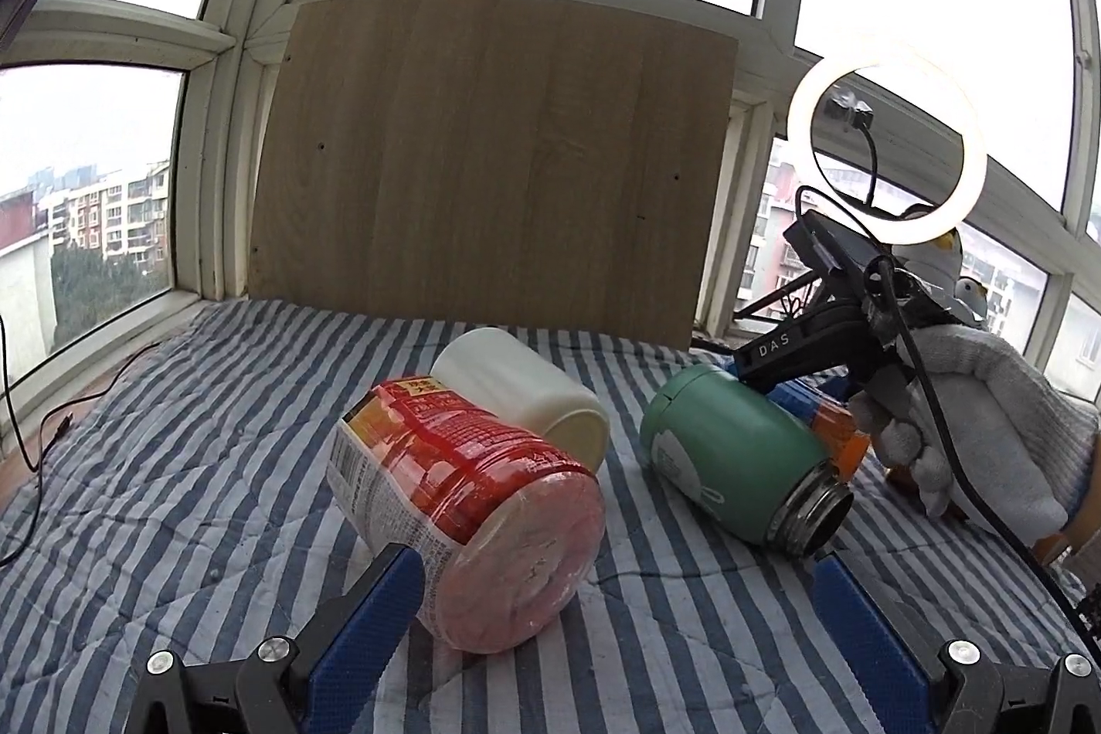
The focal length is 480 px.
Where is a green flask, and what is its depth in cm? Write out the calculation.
Location: (735, 457)
Edge pixels: (708, 516), (783, 409)
Size in pixels = sqrt((783 - 708)**2 + (516 - 409)**2) = 131 px
Actual size ~ 7.2 cm
Depth = focal length * actual size / size in pixels = 480 * 7.2 / 131 = 26.4 cm
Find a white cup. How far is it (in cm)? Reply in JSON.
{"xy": [526, 395], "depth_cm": 22.9}
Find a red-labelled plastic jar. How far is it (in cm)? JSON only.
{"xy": [464, 499], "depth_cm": 13.3}
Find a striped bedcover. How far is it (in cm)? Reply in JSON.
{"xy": [681, 715], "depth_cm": 15.3}
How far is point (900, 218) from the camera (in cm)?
48.0
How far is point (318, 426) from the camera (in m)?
0.268
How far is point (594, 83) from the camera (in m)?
0.431
